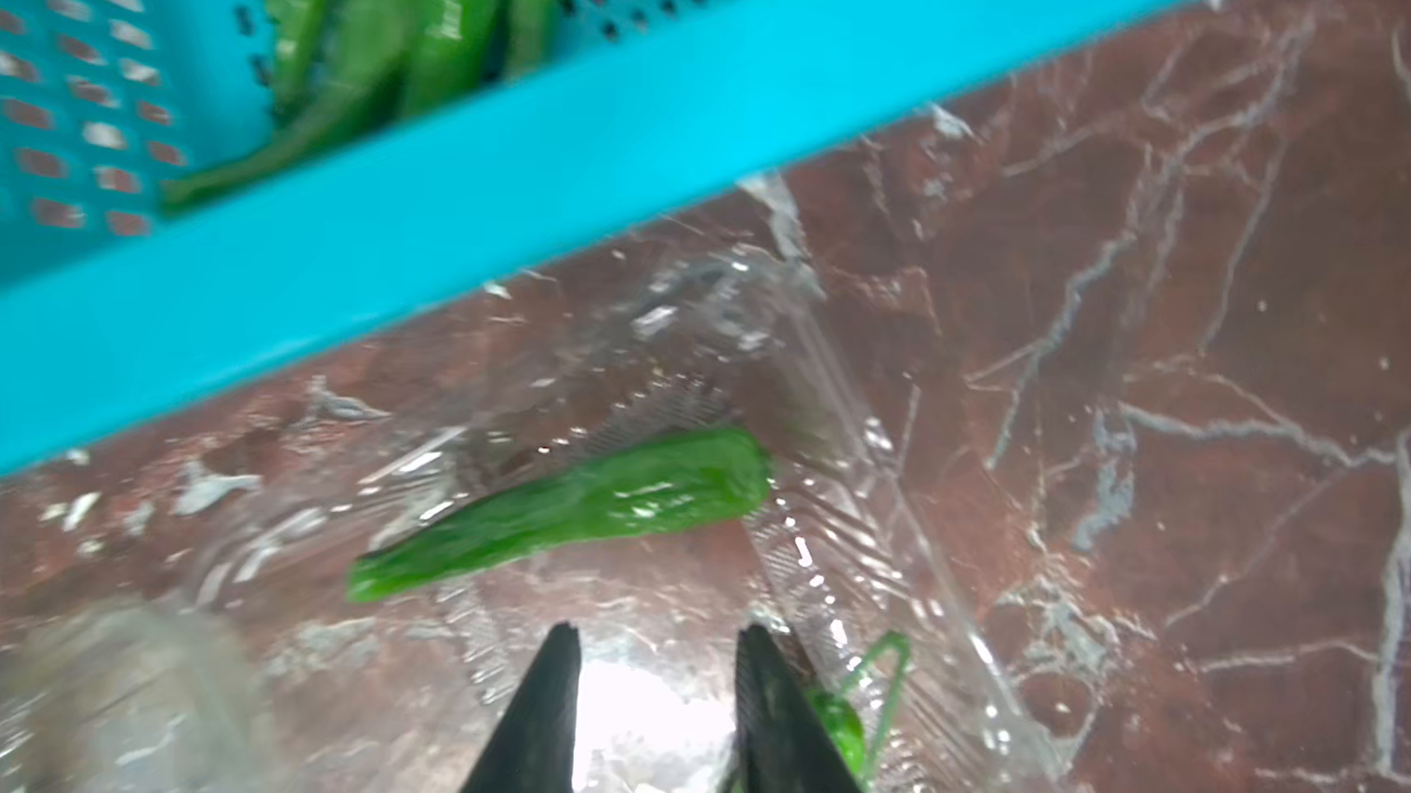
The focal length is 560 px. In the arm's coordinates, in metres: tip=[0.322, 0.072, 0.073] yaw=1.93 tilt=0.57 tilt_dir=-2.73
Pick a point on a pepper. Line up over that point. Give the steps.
Pepper: pixel (687, 480)
Where the gripper would land: (665, 555)
Error right in the picture ≈ 0.006 m
Error up in the picture ≈ 0.022 m
Picture right, in the arm's axes = (cos(yaw), sin(yaw)) = (cos(1.93), sin(1.93)) = (-0.352, 0.936)
Picture up, in the arm's axes = (-sin(yaw), cos(yaw)) = (-0.936, -0.352)
Move = error right × picture right + error up × picture up = 0.006 × (-0.352, 0.936) + 0.022 × (-0.936, -0.352) = (-0.023, -0.002) m
Target = tip + move = (0.322, 0.072) + (-0.023, -0.002) = (0.299, 0.070) m
Distance to move = √((-0.023)² + (-0.002)²) = 0.023 m
Already lined up (within 0.02 m)? 0.023 ≥ 0.02, so no
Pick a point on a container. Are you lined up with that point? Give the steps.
Container: pixel (390, 679)
Where the gripper would land: (665, 555)
Error right in the picture ≈ -0.077 m
Error up in the picture ≈ -0.034 m
Picture right, in the arm's axes = (cos(yaw), sin(yaw)) = (cos(1.93), sin(1.93)) = (-0.352, 0.936)
Picture up, in the arm's axes = (-sin(yaw), cos(yaw)) = (-0.936, -0.352)
Move = error right × picture right + error up × picture up = -0.077 × (-0.352, 0.936) + (-0.034) × (-0.936, -0.352) = (0.059, -0.060) m
Target = tip + move = (0.322, 0.072) + (0.059, -0.060) = (0.381, 0.012) m
Distance to move = √(0.059² + (-0.060)²) = 0.084 m
Lined up (within 0.02 m)? 0.084 ≥ 0.02, so no
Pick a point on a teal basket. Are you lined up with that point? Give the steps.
Teal basket: pixel (72, 27)
Where the gripper would land: (665, 555)
Error right in the picture ≈ -0.143 m
Error up in the picture ≈ 0.122 m
Picture right, in the arm's axes = (cos(yaw), sin(yaw)) = (cos(1.93), sin(1.93)) = (-0.352, 0.936)
Picture up, in the arm's axes = (-sin(yaw), cos(yaw)) = (-0.936, -0.352)
Move = error right × picture right + error up × picture up = -0.143 × (-0.352, 0.936) + 0.122 × (-0.936, -0.352) = (-0.064, -0.177) m
Target = tip + move = (0.322, 0.072) + (-0.064, -0.177) = (0.258, -0.105) m
Distance to move = √((-0.064)² + (-0.177)²) = 0.188 m
Lined up (within 0.02 m)? 0.188 ≥ 0.02, so no
